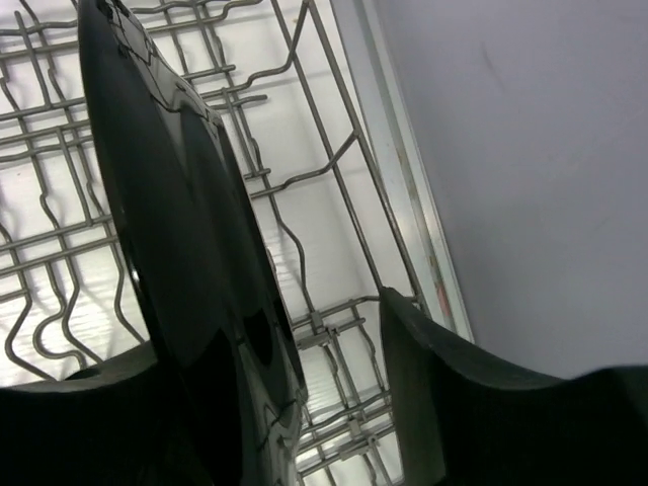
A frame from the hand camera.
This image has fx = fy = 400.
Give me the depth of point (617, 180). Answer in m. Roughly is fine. 0.21m, roughly.
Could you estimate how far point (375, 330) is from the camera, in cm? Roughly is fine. 31cm, roughly.
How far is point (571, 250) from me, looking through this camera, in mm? It's roughly 245mm from the lens.
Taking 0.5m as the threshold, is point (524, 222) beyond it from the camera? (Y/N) N.
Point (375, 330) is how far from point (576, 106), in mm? Somewhere around 195mm.
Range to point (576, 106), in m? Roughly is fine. Point (576, 106) sits about 0.22m away.
